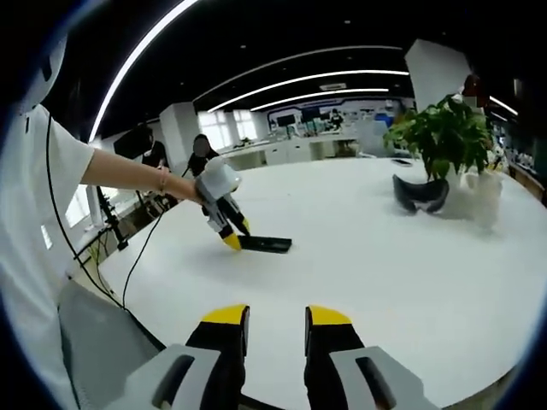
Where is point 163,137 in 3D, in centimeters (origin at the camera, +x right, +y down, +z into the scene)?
(-248.5, -181.3, 319.3)

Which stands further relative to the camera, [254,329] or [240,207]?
[240,207]

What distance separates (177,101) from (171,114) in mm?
336

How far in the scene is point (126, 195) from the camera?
7.454 ft

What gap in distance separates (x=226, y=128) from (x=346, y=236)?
5.030m

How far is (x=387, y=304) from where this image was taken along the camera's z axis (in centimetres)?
20.2

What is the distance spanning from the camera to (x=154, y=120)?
2.974 m

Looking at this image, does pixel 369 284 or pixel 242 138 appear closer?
pixel 369 284

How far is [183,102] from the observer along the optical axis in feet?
9.277

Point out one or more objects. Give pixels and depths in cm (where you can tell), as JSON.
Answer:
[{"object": "potted plant", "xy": [444, 137]}, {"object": "remote control", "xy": [265, 244], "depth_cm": 39.2}]

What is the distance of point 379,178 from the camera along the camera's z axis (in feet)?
2.066

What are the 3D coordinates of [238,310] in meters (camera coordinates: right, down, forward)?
(-0.021, 0.054, 0.094)

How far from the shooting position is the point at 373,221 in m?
0.391

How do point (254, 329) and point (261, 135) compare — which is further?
point (261, 135)

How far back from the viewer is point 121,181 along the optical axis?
0.245 metres

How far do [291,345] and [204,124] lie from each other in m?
4.891

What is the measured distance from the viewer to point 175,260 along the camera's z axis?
427 mm

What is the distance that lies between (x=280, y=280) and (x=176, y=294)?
22.0 cm
